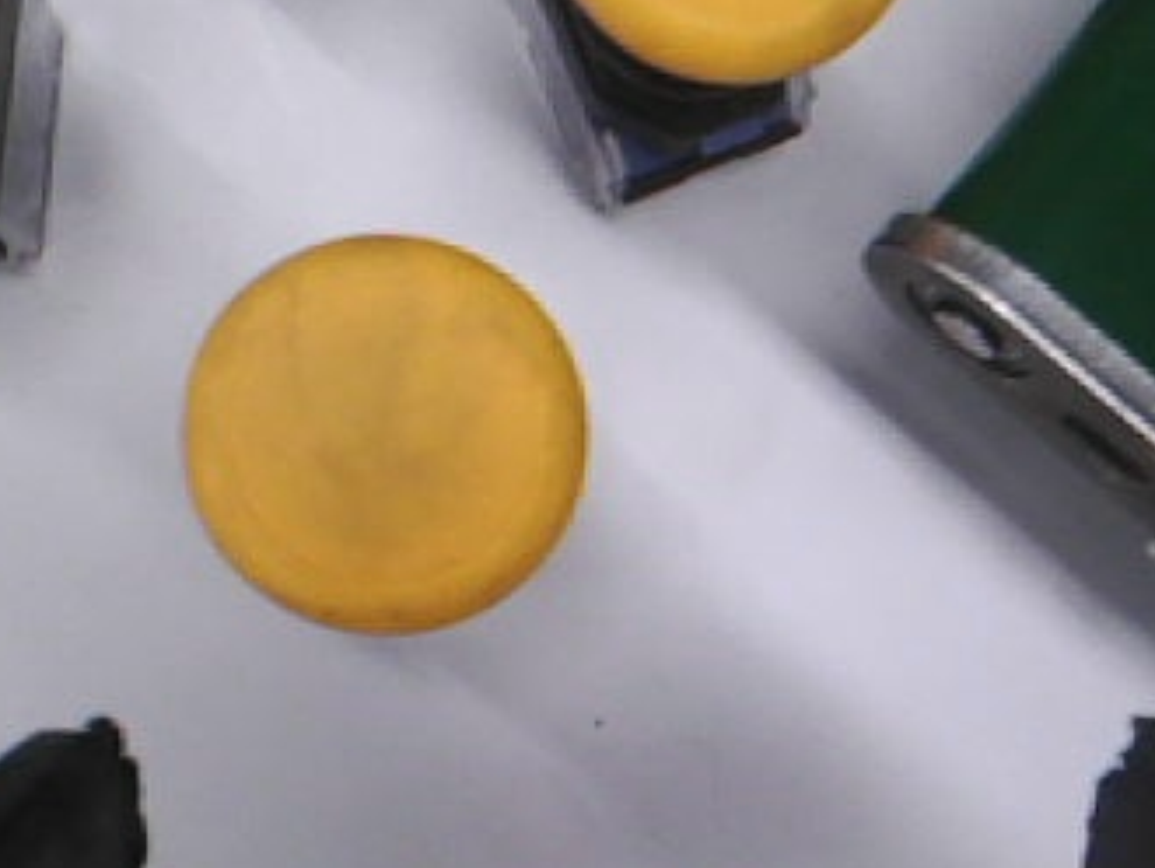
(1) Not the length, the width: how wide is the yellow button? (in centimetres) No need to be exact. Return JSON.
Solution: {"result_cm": 4}
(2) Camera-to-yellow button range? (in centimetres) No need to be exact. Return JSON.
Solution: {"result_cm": 16}
